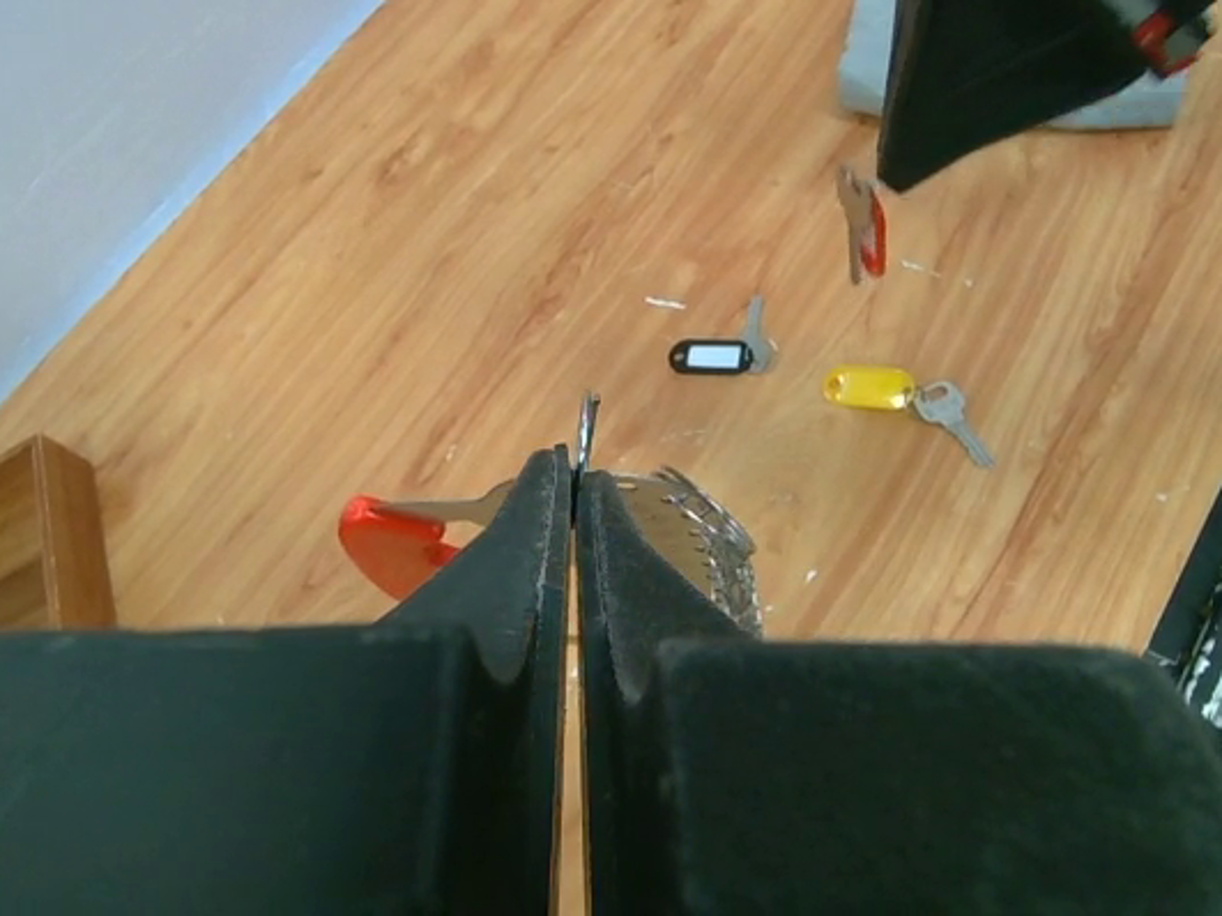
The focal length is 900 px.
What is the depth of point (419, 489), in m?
0.528
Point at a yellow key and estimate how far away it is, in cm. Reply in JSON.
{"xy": [864, 387], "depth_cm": 47.3}
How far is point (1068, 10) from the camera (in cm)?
22.7
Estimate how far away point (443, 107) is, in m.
0.696
